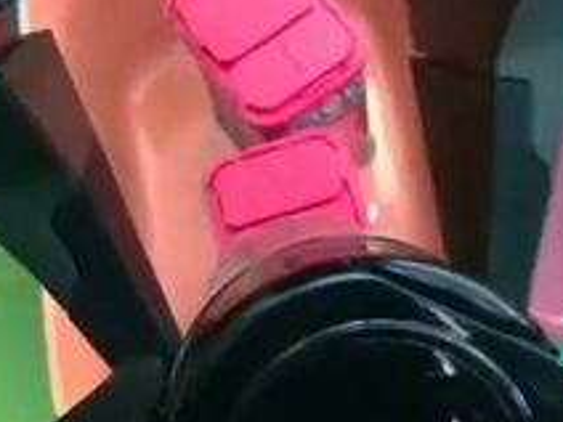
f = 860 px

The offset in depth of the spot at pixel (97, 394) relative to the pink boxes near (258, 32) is -19.6cm.
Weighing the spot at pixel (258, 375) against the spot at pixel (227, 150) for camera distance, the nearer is the spot at pixel (258, 375).
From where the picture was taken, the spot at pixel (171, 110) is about 37.6cm away.
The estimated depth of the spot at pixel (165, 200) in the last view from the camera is 36.5cm.
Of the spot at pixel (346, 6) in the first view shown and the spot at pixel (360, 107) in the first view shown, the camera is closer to the spot at pixel (360, 107) in the first view shown.
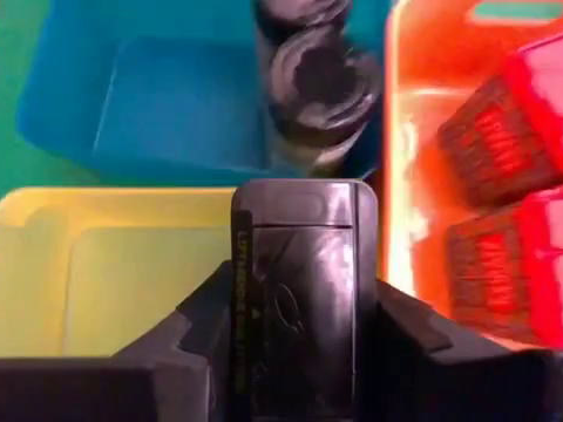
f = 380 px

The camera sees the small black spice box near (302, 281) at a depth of 7.8cm.
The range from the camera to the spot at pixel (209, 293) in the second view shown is 8.2cm.
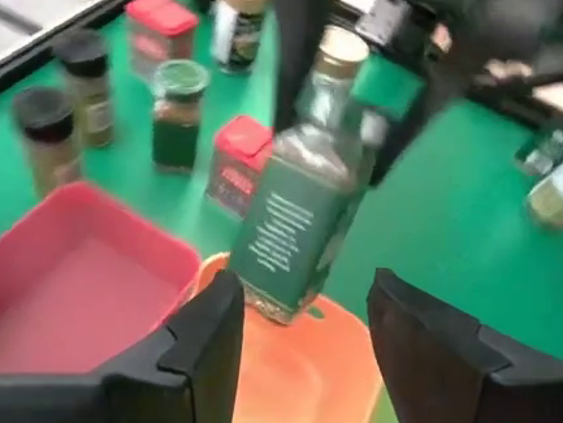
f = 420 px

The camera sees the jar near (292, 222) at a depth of 18.1cm.
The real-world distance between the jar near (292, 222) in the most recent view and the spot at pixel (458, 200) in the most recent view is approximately 40.4cm.
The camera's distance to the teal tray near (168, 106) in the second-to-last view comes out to 26.3cm.
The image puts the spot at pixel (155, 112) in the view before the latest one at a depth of 26.2cm.
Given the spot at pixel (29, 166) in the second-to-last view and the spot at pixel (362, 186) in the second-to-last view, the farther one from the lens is the spot at pixel (29, 166) in the second-to-last view.
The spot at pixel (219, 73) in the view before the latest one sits 27.0cm from the camera.
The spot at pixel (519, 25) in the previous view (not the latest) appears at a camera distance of 21.7cm.
